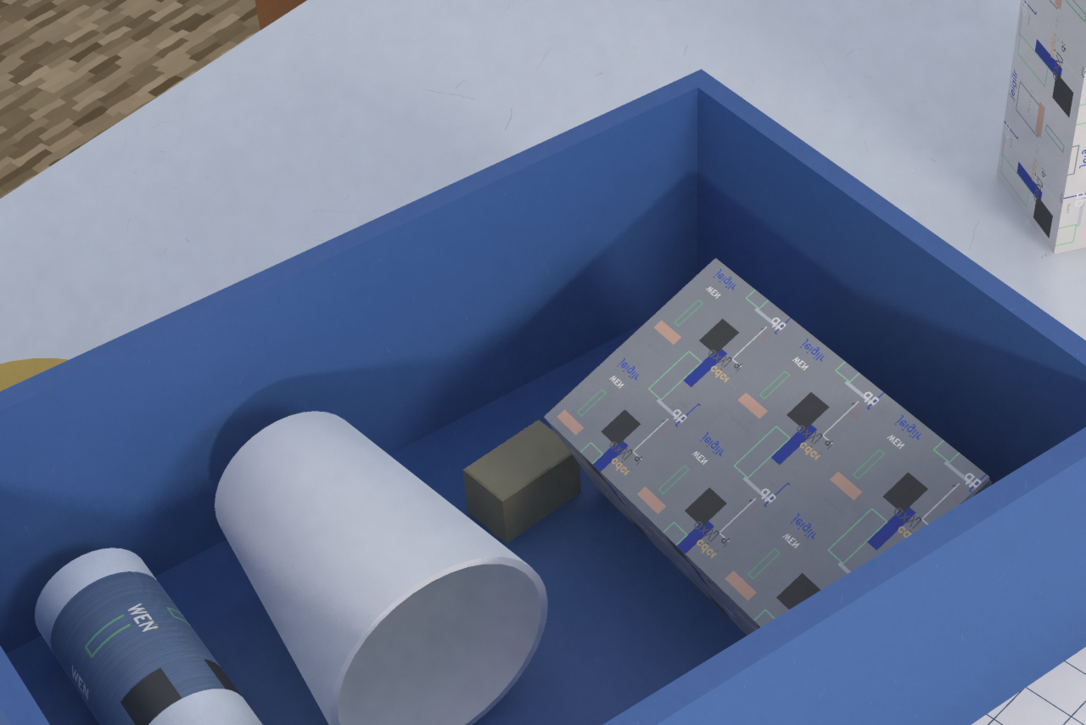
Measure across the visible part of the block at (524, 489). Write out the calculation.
True size: about 3.5 cm
Endpoints: (495, 447), (544, 517)
Size in pixels = sqrt((544 - 495)^2 + (517 - 447)^2) = 85 px
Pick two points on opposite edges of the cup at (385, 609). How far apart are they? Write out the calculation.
True size: about 13.5 cm
Endpoints: (219, 479), (499, 699)
Size in pixels = sqrt((499 - 219)^2 + (699 - 479)^2) = 356 px
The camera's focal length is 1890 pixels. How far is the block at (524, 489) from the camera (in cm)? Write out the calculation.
Depth = focal length * true size / size in pixels = 1890 * 3.5 / 85 = 77.8 cm
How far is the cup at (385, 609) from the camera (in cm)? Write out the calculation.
Depth = focal length * true size / size in pixels = 1890 * 13.5 / 356 = 71.7 cm
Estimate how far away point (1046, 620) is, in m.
0.690
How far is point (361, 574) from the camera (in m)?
0.654
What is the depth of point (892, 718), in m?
0.659
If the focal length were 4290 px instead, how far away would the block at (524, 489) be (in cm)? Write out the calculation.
Depth = focal length * true size / size in pixels = 4290 * 3.5 / 85 = 176.6 cm
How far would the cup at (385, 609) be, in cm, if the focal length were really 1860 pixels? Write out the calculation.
Depth = focal length * true size / size in pixels = 1860 * 13.5 / 356 = 70.5 cm
